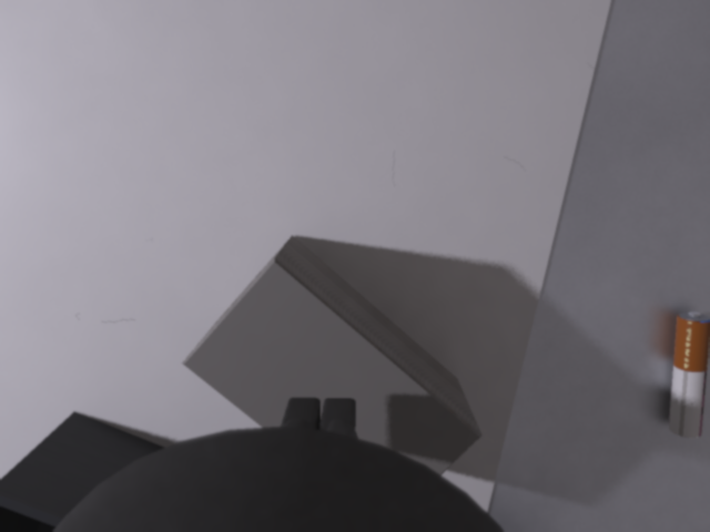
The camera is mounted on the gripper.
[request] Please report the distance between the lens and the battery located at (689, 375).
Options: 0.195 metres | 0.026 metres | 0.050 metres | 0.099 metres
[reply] 0.195 metres
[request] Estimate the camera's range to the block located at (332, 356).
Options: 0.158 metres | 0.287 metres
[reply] 0.158 metres
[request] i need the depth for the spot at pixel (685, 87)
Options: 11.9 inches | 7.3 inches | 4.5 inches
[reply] 7.3 inches
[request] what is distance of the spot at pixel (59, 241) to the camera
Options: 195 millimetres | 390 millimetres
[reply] 195 millimetres
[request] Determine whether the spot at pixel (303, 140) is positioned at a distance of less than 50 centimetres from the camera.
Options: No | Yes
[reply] Yes
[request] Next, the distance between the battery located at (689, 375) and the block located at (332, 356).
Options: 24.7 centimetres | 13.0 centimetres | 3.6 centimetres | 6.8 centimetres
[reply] 13.0 centimetres
